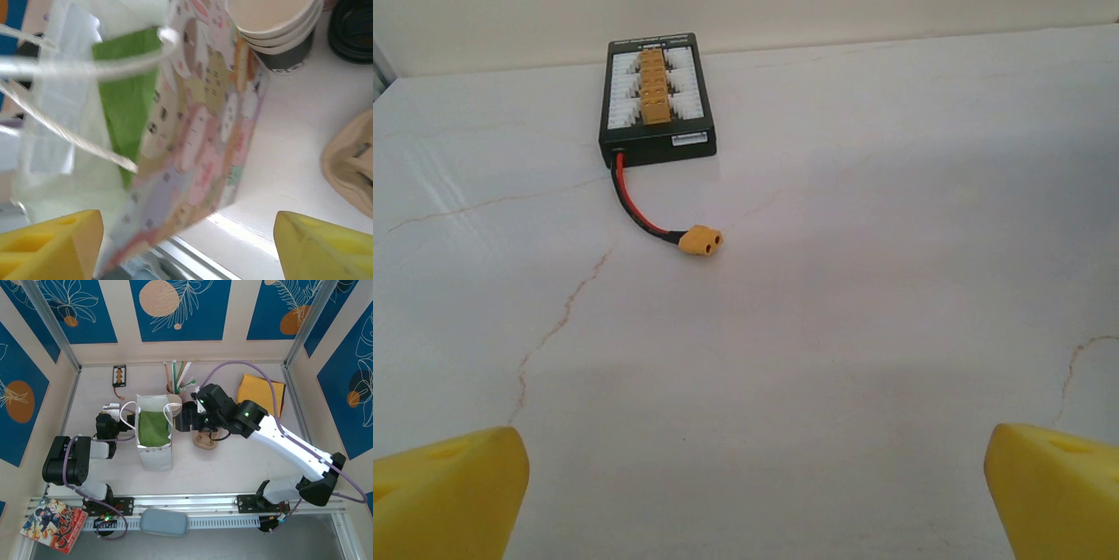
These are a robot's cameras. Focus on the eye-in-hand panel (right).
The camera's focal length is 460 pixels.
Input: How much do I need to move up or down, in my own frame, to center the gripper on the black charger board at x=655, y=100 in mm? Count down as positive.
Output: -50
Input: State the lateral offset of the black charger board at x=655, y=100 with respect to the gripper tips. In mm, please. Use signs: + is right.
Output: -58
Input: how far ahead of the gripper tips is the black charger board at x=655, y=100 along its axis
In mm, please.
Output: 225
